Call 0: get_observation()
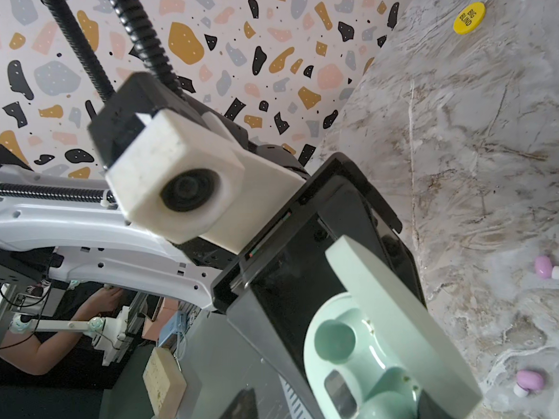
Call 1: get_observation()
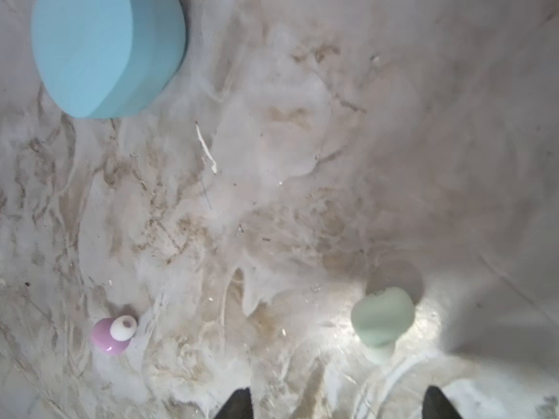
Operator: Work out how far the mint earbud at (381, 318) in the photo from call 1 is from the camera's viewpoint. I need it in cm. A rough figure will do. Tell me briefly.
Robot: Close to 10 centimetres.
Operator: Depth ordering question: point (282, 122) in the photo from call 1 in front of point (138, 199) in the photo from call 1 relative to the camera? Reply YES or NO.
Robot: YES
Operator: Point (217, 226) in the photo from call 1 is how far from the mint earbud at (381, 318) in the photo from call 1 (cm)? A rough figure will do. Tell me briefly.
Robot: Around 8 centimetres.
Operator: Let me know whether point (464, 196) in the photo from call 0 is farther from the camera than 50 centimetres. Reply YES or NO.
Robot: NO
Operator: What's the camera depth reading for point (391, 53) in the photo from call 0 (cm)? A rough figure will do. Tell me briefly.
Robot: Looks like 62 centimetres.
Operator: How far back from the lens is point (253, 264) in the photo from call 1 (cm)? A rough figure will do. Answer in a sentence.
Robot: I'd estimate 14 centimetres.
